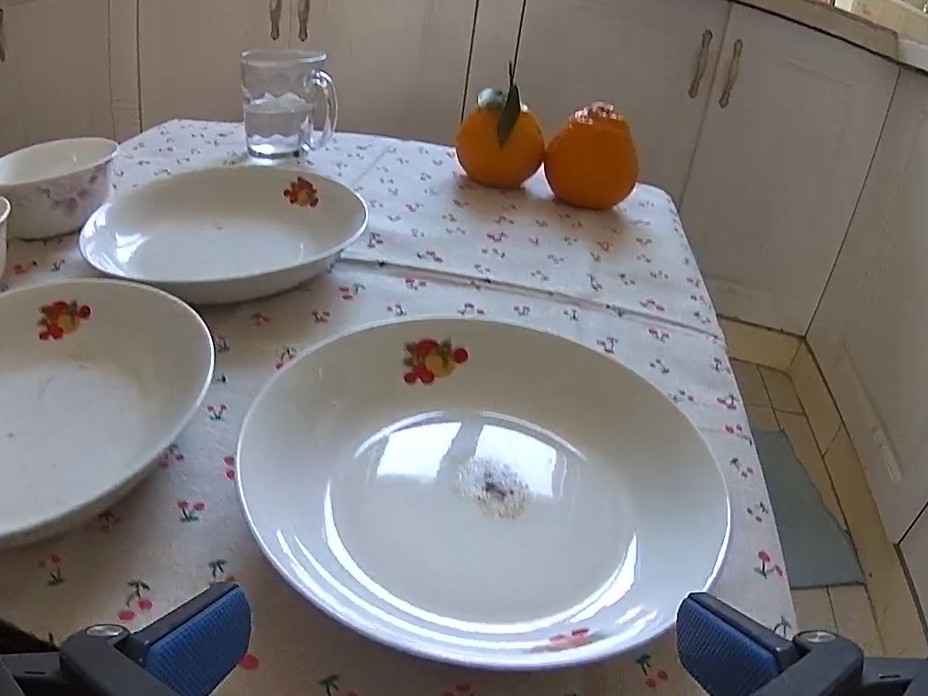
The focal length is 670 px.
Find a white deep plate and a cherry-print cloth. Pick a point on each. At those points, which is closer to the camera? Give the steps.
White deep plate: pixel (520, 505), depth ~ 26.0 cm
Cherry-print cloth: pixel (614, 280), depth ~ 45.1 cm
Compare the depths: 26.0 < 45.1
Closer: white deep plate
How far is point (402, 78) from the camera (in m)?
1.18
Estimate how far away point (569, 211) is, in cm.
54.2
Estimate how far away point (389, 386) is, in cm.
29.4
